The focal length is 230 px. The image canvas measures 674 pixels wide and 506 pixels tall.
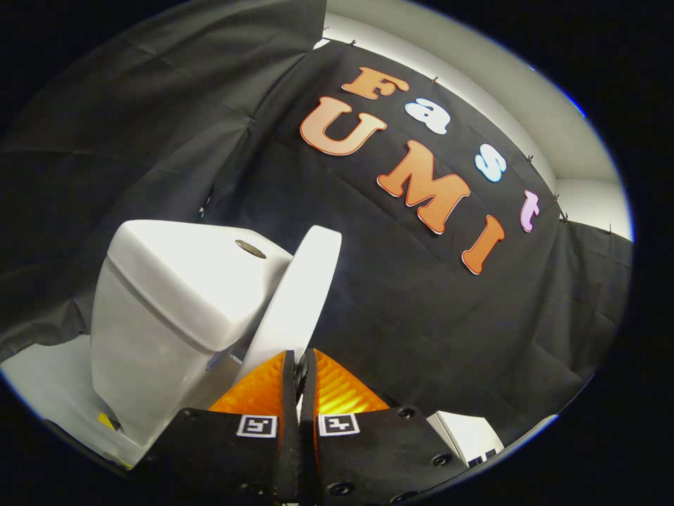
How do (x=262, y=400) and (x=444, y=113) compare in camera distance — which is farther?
(x=444, y=113)

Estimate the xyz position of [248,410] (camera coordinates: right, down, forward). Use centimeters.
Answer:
(-3.3, 7.7, 6.7)

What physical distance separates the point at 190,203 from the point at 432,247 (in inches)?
50.39

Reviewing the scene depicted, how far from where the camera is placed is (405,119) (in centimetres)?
100.6

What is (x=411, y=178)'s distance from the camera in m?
1.038

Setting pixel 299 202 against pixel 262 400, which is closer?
pixel 262 400

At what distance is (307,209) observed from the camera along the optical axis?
1071 mm

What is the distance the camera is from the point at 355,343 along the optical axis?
1.100m

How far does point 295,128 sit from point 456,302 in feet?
4.512

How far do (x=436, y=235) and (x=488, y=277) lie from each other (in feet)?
1.463

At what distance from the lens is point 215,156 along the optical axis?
96.9 cm

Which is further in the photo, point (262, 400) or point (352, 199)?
point (352, 199)

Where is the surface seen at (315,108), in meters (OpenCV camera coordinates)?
(-0.076, -0.934, 1.021)

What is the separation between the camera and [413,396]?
43.70 inches

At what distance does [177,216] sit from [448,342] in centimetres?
169.7

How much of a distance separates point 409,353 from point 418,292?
41.0 centimetres

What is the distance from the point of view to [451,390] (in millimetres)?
1096

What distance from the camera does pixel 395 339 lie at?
3.580ft

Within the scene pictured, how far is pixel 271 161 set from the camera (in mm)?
1061

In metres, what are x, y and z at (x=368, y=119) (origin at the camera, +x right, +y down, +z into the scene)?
(0.209, -0.819, 1.013)

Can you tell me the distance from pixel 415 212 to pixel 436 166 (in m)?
0.329
